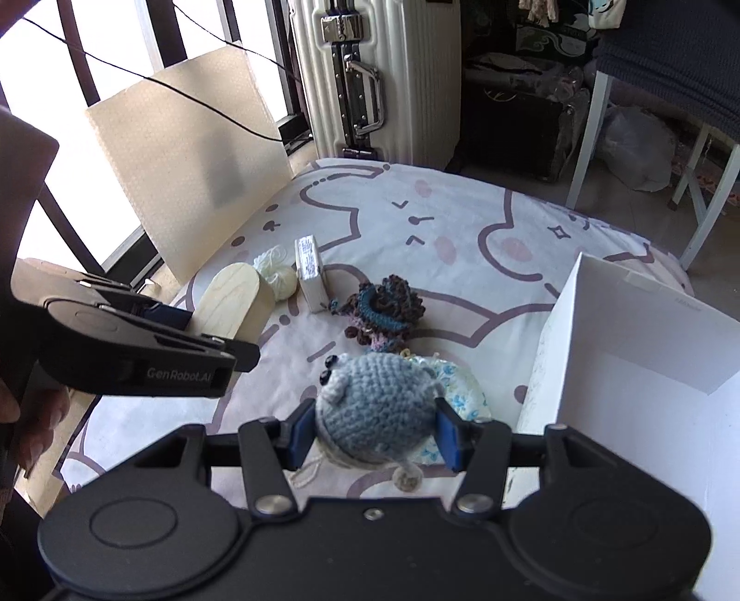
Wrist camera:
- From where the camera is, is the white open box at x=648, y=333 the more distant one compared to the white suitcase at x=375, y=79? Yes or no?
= no
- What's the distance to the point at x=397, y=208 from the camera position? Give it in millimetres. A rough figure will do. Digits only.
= 492
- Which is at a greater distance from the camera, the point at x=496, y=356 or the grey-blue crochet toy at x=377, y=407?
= point at x=496, y=356
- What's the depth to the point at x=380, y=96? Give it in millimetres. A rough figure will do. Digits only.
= 489
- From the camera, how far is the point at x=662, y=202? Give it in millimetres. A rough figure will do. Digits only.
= 775
